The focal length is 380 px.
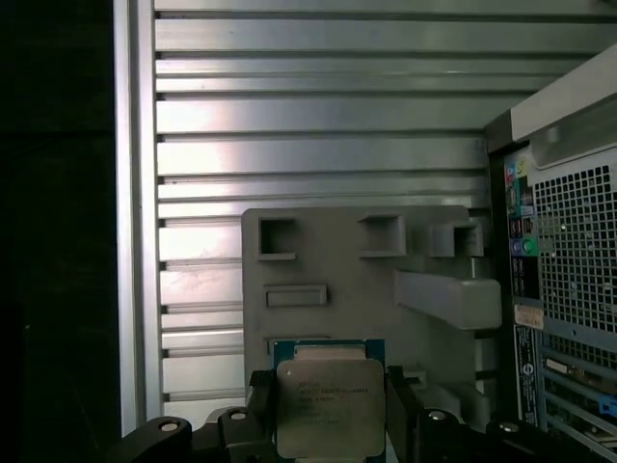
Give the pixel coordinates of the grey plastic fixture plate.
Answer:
(386, 290)

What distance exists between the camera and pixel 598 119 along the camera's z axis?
0.25 metres

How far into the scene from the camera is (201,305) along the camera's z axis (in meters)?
0.35

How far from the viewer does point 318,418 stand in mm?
149

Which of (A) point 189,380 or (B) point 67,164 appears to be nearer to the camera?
(A) point 189,380

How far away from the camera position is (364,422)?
0.490 ft

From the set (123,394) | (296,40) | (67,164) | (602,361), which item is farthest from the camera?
(67,164)

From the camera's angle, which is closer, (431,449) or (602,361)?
(431,449)

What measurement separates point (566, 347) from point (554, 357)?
0.02 meters

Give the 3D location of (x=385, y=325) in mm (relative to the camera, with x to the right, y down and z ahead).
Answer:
(73, 84, 358)

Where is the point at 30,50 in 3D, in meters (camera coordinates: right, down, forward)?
(-0.846, -0.566, 1.160)

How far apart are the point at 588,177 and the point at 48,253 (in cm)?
131.2

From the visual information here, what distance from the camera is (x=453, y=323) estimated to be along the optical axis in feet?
0.74

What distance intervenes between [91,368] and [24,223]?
0.48 m

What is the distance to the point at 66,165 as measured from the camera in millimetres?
1152

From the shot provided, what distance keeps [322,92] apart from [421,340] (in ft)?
0.84

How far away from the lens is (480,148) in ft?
1.25

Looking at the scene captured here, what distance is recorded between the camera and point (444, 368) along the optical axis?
14.18 inches
